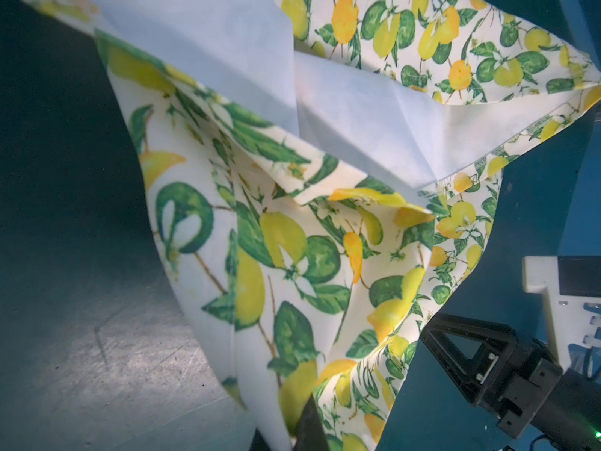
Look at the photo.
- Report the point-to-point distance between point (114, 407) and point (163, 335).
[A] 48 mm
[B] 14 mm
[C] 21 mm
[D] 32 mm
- A
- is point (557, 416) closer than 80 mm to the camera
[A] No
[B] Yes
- A
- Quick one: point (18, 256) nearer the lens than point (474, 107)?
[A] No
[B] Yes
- B
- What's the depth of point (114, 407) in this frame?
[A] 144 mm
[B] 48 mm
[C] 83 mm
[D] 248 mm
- A
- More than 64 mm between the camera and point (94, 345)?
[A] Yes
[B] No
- A
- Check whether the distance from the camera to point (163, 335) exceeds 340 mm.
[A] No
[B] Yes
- A
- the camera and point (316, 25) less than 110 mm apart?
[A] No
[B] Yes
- A
